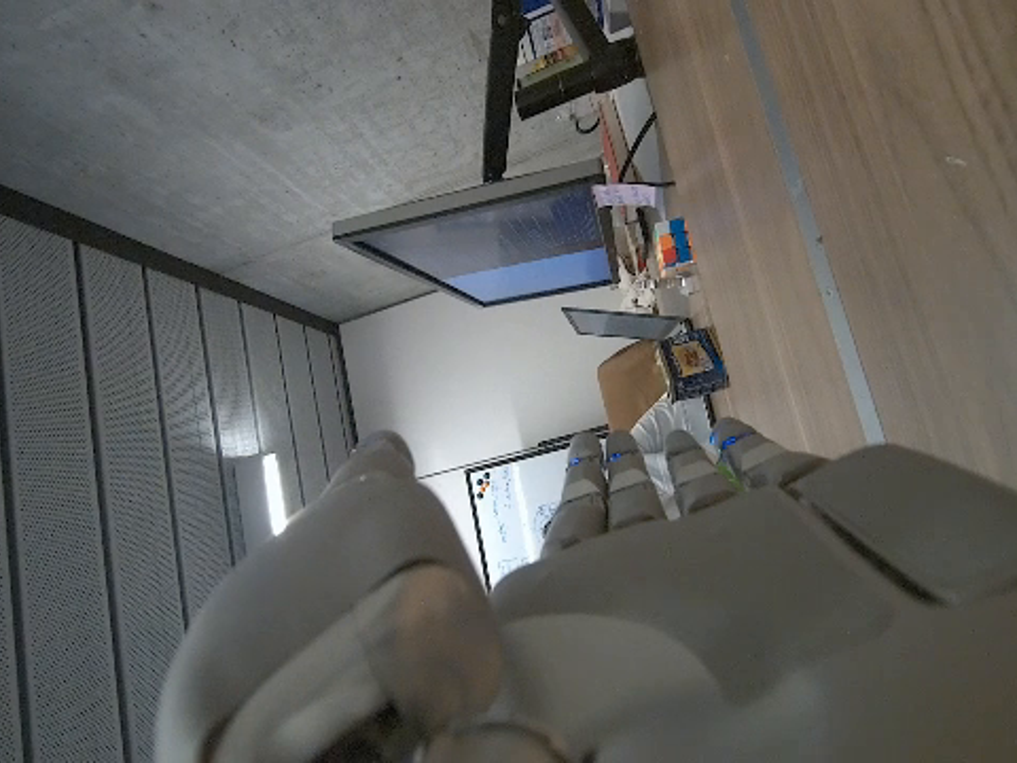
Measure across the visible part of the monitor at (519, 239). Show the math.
Real size ≈ 35.7 cm
Endpoints: (393, 266), (609, 220)
Size in the image = √((609 − 393)² + (266 − 220)²) = 221 px
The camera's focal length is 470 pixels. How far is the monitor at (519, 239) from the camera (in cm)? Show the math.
Distance from the camera = focal length × real size / size in the image = 470 × 35.7 / 221 = 75.9 cm
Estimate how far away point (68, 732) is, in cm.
109.3
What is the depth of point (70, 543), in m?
1.190
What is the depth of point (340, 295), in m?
2.321
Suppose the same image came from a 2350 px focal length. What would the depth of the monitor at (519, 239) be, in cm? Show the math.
Distance from the camera = focal length × real size / size in the image = 2350 × 35.7 / 221 = 379.6 cm
